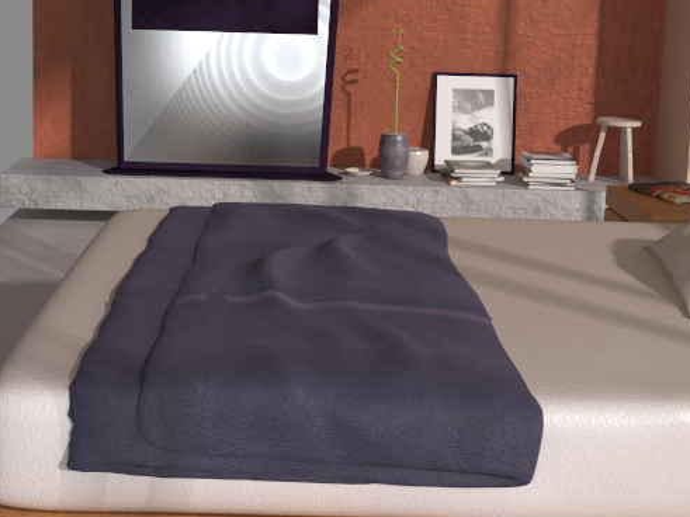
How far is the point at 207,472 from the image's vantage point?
2.39m

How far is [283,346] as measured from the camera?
2542 millimetres

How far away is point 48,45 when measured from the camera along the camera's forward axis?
677cm

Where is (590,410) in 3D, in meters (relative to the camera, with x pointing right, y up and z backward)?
(0.47, -0.29, -2.42)

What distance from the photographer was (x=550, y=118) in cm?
698

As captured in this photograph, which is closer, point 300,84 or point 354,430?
point 354,430

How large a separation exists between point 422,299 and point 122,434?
91 cm

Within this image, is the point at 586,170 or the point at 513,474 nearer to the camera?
the point at 513,474

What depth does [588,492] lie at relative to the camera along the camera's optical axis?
7.99 feet

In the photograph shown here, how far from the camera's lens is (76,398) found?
7.72 ft

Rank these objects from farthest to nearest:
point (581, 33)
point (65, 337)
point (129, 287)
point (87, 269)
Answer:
point (581, 33)
point (87, 269)
point (129, 287)
point (65, 337)

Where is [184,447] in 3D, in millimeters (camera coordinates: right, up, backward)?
(-300, -351, -2346)

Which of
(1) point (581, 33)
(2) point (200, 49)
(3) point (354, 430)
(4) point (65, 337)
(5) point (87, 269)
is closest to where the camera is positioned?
(3) point (354, 430)

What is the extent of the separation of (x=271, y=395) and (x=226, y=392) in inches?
3.3

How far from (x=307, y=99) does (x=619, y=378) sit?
4103 mm

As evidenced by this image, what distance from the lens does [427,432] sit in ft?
7.72

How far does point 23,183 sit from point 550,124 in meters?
2.90

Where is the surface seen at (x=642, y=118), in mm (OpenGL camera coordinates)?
(1662, 784, -7001)

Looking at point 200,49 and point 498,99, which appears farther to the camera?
point 498,99

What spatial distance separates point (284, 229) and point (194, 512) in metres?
1.38

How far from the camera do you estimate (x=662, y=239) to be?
357 centimetres

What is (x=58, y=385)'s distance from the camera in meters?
2.39

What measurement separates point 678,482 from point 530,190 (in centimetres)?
413
